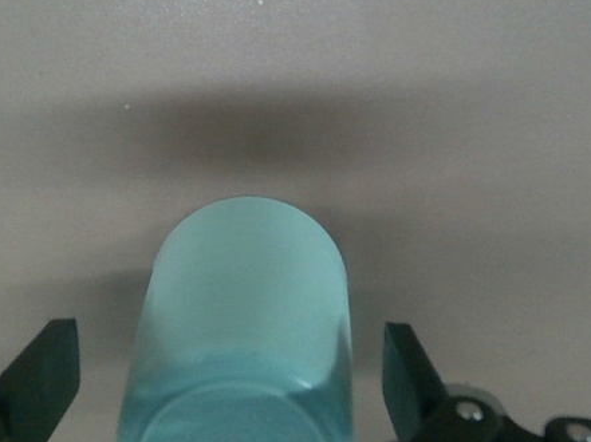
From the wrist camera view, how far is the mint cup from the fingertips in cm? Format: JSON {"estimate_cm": 5.4}
